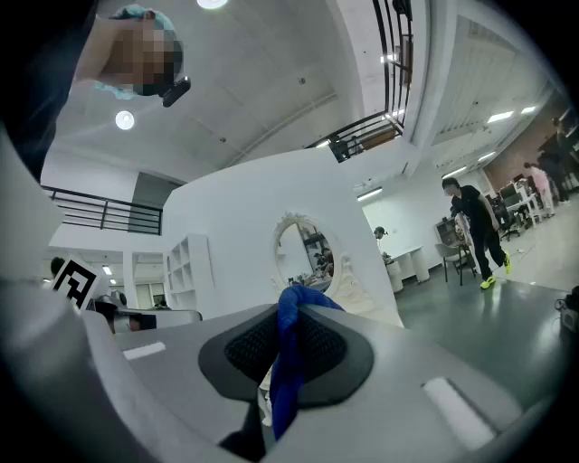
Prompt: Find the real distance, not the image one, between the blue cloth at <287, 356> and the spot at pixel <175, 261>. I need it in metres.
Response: 2.67

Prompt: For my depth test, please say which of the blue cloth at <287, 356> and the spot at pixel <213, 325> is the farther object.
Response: blue cloth at <287, 356>

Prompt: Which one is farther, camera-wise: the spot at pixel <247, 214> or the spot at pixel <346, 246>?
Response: spot at pixel <247, 214>

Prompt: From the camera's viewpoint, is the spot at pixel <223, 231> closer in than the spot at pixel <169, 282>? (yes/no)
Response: yes

